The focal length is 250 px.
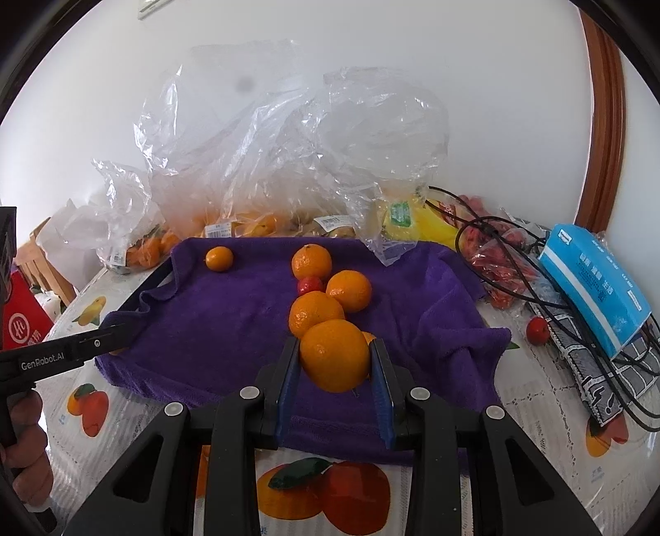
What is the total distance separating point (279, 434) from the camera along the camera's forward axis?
0.212 ft

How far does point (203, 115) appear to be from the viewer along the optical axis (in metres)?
0.196

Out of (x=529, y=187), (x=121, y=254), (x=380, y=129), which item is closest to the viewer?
(x=380, y=129)

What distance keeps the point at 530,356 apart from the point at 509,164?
313 millimetres

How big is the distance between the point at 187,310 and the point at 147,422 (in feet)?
0.435

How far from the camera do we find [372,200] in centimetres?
18.4

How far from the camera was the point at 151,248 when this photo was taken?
0.324m

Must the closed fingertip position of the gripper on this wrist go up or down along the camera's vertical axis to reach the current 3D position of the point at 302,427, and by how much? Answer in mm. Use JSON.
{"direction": "down", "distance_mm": 43}

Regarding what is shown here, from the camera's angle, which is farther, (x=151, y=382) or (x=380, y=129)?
(x=380, y=129)

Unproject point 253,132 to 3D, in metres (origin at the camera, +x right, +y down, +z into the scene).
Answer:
(-0.076, -0.141, 0.202)

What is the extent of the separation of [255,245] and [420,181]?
7.91 inches

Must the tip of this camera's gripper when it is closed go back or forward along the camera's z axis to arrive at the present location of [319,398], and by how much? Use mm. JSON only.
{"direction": "forward", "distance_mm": 37}

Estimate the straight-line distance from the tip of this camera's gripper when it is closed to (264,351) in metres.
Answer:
0.095

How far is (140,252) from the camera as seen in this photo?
311 mm

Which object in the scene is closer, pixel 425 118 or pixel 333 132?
pixel 425 118

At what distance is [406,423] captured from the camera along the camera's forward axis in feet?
0.220

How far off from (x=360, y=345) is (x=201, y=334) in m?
0.179

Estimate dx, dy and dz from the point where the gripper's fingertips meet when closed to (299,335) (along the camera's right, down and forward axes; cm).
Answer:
(-2.7, 0.4, 5.9)

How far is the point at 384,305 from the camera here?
0.761 feet

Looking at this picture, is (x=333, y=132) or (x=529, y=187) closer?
(x=333, y=132)

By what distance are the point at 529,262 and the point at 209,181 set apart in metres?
0.384

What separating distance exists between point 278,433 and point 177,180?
0.870 ft

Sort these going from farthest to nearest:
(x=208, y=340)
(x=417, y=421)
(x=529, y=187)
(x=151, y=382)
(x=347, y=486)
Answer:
1. (x=529, y=187)
2. (x=208, y=340)
3. (x=151, y=382)
4. (x=347, y=486)
5. (x=417, y=421)

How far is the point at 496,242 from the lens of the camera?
9.64 inches

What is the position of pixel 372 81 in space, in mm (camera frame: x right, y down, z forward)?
(23, -121, 117)

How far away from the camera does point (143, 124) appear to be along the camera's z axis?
129 mm

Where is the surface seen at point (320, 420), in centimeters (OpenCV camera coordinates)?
(-0.8, 7.5, 12.3)
